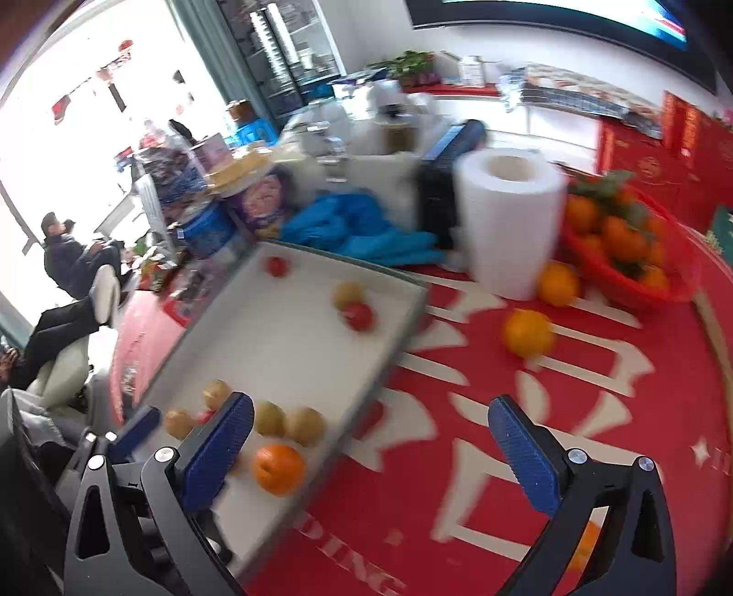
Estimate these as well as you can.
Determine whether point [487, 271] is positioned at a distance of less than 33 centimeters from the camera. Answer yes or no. Yes
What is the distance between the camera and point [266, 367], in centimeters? It's roughly 23.8 centimeters from the lens.
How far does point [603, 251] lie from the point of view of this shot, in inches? Depth: 6.7 inches.
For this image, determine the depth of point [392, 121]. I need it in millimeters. Roughly 187 millimeters from the viewpoint.
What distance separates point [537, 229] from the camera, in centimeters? 16.2 centimeters from the camera.
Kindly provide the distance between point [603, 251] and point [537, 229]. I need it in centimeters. 7.9 centimeters
